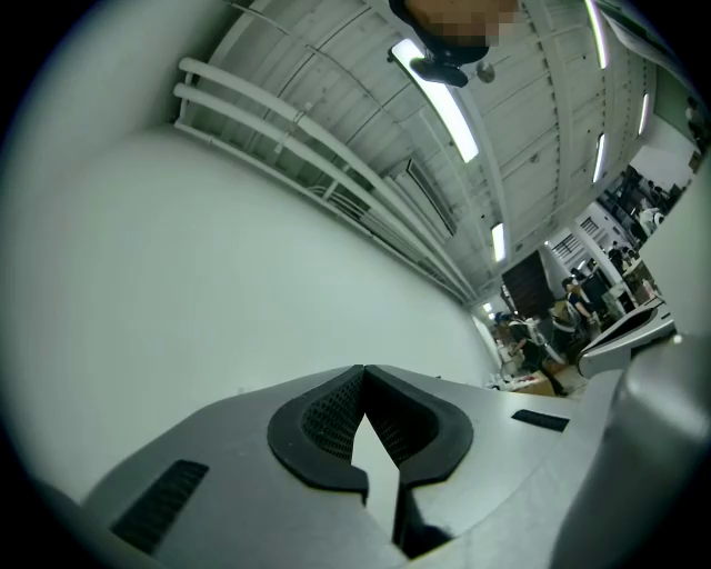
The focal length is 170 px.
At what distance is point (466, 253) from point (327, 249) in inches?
113.44

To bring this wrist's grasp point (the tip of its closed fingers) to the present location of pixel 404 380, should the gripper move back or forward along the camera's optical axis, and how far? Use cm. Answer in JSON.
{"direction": "back", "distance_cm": 2.6}

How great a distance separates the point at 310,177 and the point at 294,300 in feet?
4.59

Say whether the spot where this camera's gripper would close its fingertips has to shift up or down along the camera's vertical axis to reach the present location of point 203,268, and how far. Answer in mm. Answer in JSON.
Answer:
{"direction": "up", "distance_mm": 108}

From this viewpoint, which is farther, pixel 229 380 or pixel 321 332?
pixel 321 332

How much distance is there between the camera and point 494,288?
3791 millimetres

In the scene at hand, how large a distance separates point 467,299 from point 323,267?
13.346ft

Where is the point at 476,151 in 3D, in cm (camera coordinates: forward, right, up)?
(115.2, 112.4, 125.2)

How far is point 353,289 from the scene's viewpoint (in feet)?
3.59

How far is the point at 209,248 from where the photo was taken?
0.55 metres

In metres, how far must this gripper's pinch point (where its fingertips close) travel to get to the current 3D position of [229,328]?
0.56

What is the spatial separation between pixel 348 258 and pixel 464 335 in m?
2.51

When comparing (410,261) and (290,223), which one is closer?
(290,223)

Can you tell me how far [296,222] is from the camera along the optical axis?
42.33 inches

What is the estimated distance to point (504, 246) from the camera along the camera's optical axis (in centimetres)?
259.6

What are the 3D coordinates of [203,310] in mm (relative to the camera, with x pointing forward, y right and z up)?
(429, -498, -89)

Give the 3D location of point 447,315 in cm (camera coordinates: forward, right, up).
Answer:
(233.4, 134.8, -48.1)

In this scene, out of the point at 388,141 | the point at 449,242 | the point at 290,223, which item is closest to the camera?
the point at 290,223

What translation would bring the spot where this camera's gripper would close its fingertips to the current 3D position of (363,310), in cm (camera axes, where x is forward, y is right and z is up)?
(92.7, 3.1, -11.8)

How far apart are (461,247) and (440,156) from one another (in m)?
1.73

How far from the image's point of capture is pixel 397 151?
1407 millimetres

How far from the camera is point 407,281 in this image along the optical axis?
1.90m

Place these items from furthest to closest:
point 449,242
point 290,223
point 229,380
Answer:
point 449,242, point 290,223, point 229,380

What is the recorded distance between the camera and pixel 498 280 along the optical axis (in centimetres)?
356.5

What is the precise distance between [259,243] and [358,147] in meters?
1.33

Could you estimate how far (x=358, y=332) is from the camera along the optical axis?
0.88 meters

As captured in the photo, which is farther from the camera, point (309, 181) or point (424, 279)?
point (424, 279)
